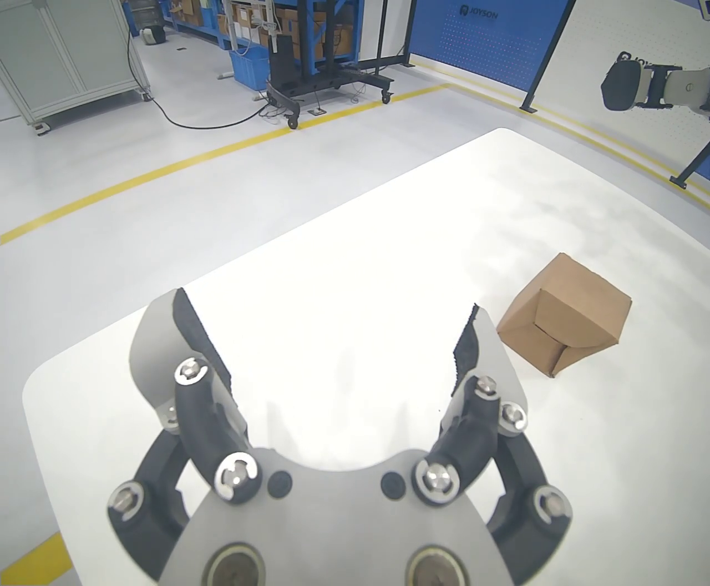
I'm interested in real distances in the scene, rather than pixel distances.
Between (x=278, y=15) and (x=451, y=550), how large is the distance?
308.2cm

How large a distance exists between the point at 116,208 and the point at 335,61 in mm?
2487

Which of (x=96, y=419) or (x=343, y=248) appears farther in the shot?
(x=343, y=248)

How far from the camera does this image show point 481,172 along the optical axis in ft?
1.68

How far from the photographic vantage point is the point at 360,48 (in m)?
2.60

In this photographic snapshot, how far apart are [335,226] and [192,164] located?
1630 millimetres

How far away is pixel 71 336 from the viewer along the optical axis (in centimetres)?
88.3

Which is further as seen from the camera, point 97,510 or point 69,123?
point 69,123

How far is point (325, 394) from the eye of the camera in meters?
0.25

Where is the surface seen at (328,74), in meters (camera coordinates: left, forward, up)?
(0.094, 2.151, 1.880)

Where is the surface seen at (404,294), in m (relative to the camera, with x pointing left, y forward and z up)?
(-0.080, 0.328, 0.004)

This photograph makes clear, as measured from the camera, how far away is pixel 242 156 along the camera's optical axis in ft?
5.39

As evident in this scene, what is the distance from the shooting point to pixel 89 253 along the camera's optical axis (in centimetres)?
110.8

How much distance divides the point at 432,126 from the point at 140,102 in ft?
8.04

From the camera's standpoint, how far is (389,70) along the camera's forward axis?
287.9 centimetres

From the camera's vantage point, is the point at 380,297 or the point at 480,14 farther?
the point at 480,14

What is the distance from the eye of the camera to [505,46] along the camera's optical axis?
2.30 m

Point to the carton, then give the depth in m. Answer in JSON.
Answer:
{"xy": [566, 313], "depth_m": 0.236}
